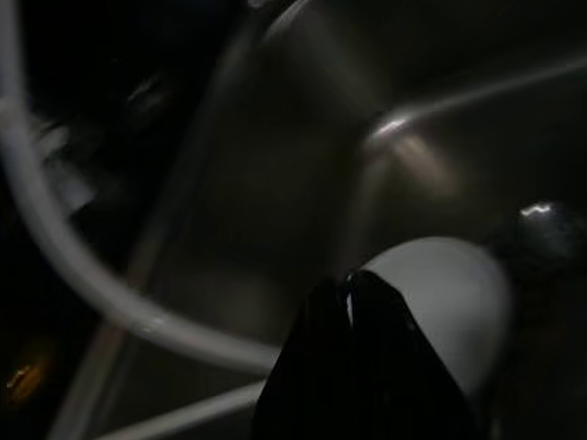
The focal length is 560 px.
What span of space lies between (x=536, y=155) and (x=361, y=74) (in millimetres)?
184

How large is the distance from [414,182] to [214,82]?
0.21 metres

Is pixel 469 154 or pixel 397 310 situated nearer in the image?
pixel 397 310

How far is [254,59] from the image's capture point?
1.664 feet

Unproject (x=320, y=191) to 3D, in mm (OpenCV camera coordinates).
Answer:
(27, -29, 547)

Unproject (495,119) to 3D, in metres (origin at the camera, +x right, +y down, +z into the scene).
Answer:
(0.184, -0.091, 0.503)

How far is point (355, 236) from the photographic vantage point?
537mm

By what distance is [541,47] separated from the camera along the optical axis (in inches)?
18.68

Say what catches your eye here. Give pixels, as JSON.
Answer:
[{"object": "white dish", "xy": [446, 288]}]

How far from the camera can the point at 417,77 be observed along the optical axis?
0.54m

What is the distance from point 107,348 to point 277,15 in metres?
0.33

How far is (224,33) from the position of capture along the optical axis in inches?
21.43

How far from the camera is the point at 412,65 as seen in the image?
21.05 inches

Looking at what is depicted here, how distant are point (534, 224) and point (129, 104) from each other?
0.36 meters

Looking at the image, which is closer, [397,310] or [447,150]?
[397,310]

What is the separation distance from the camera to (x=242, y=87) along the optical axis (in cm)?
49.5

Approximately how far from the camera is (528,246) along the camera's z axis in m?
0.41
